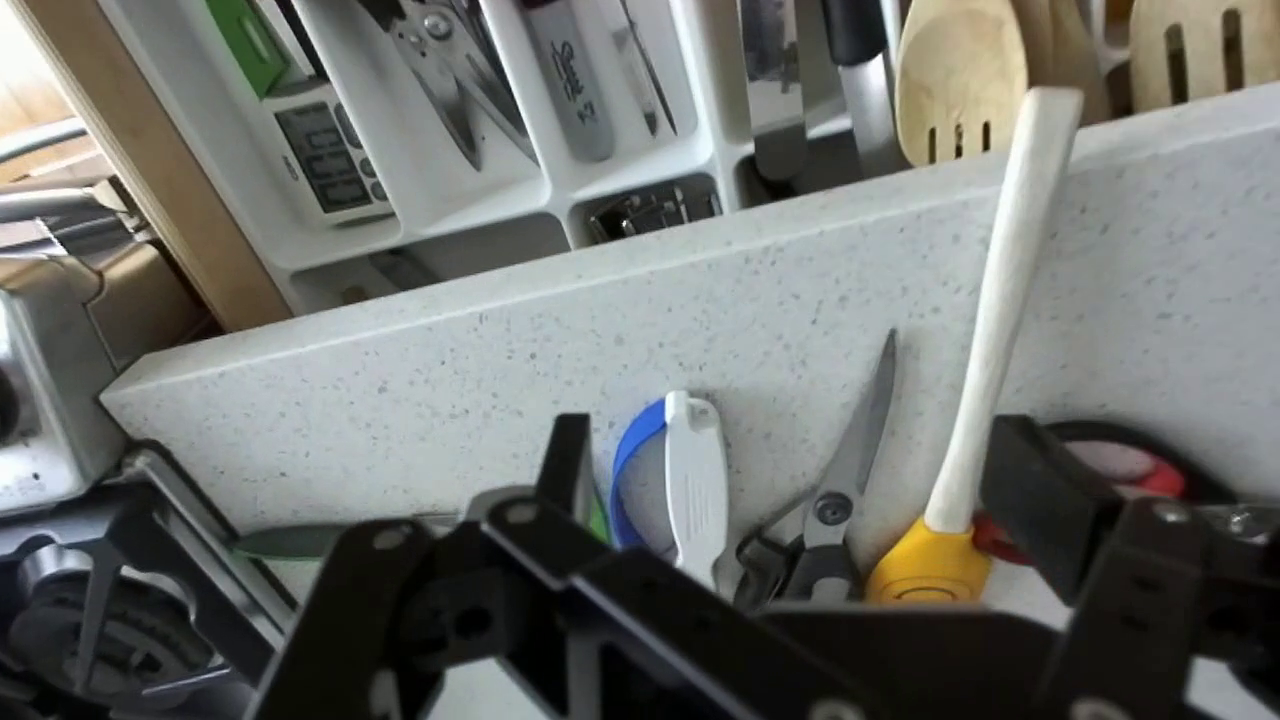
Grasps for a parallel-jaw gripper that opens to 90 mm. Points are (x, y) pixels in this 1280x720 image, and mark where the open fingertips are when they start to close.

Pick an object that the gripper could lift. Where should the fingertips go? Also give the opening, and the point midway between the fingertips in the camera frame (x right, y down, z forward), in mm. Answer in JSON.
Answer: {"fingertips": [[798, 473], [974, 470]], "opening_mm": 84, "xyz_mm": [117, 53, 360]}

